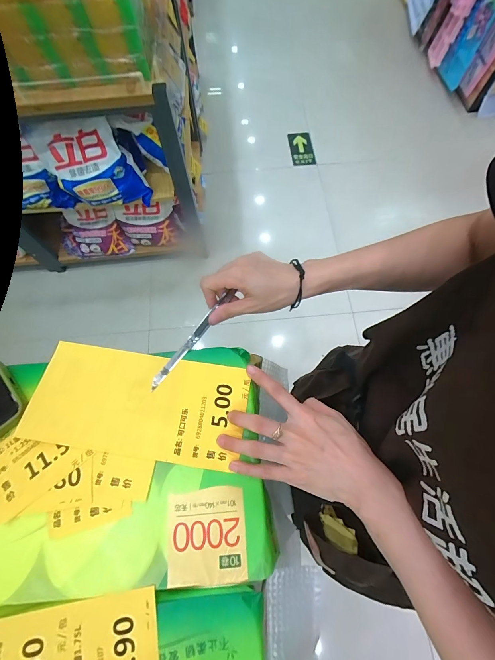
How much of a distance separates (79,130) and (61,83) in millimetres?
194

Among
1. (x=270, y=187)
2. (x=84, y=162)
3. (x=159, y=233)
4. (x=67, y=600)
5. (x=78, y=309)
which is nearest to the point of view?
(x=67, y=600)

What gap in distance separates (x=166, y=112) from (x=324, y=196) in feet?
4.278

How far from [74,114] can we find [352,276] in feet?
3.391

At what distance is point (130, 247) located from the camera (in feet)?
4.833

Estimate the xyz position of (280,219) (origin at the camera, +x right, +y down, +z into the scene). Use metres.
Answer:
(0.225, -0.761, 2.007)

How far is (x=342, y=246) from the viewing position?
205.7 cm

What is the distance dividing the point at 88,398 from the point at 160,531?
149 millimetres

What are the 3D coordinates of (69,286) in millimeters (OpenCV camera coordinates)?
(-940, -228, 1542)

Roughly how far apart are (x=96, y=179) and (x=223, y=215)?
2.840 ft

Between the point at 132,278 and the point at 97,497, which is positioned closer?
the point at 97,497

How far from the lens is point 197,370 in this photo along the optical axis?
324 mm

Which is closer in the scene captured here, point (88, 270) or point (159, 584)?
point (159, 584)

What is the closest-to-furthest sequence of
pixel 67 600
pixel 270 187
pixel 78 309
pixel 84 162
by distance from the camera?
pixel 67 600
pixel 84 162
pixel 78 309
pixel 270 187

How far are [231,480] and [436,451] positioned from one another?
0.185 metres

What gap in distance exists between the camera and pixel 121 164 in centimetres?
104.9

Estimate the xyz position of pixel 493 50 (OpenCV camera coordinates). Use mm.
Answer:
(1547, -1760, 1840)

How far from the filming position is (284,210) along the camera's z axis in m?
1.977

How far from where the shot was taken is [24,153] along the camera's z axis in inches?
41.49

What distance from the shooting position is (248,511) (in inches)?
11.00

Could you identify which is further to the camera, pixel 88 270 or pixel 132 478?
pixel 88 270

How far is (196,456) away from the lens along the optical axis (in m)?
0.295

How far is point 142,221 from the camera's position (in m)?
1.359
